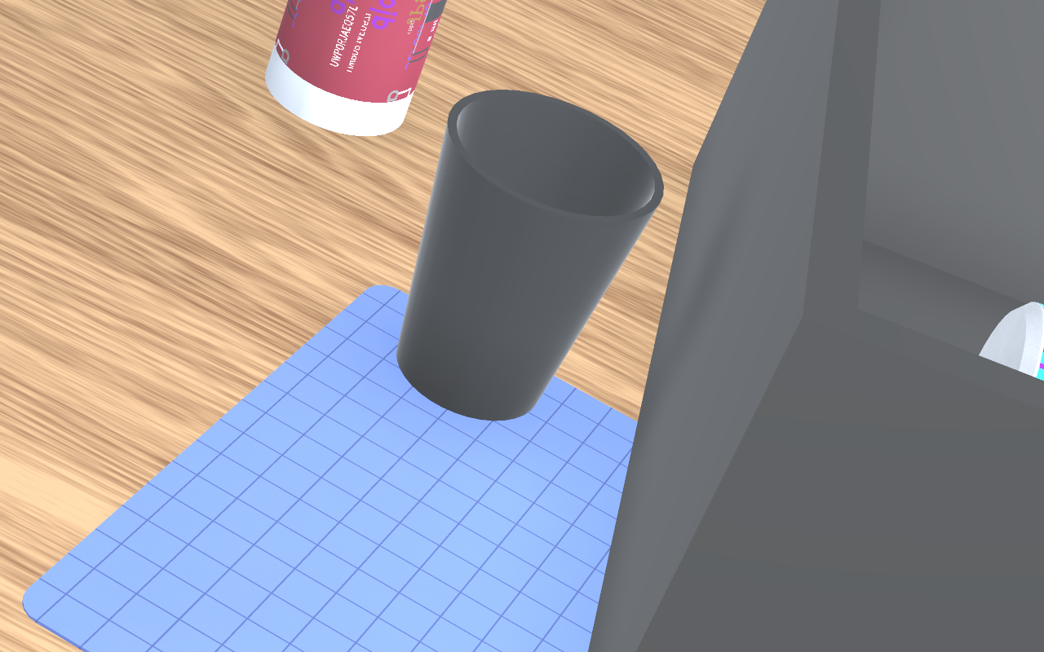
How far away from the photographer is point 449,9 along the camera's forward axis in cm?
96.6

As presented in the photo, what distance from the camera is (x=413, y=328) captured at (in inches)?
28.90

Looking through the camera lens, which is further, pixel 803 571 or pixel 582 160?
pixel 582 160

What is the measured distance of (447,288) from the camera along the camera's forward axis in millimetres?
713

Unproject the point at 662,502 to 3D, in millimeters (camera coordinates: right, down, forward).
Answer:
(38, 48, 628)

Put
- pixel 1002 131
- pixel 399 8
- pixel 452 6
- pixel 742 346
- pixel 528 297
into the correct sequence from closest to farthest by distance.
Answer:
pixel 742 346, pixel 528 297, pixel 399 8, pixel 1002 131, pixel 452 6

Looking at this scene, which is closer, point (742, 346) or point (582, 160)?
point (742, 346)

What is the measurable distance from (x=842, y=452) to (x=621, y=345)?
275 mm

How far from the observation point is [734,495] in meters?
0.542

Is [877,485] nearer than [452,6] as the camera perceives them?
Yes

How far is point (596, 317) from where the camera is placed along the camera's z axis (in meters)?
0.812

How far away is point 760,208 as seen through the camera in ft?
2.170

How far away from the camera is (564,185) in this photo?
2.456ft

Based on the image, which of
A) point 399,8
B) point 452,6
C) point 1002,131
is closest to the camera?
point 399,8

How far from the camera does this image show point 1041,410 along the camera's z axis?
1.696ft

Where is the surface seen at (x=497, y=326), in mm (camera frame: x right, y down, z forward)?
(-8, 0, 712)

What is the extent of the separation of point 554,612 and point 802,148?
6.18 inches

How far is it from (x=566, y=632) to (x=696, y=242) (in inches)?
7.13

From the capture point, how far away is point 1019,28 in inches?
33.87

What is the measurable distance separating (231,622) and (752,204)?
197 millimetres

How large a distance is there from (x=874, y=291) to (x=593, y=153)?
18.8cm

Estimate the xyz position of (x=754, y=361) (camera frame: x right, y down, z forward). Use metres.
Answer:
(0.056, 0.009, 0.561)
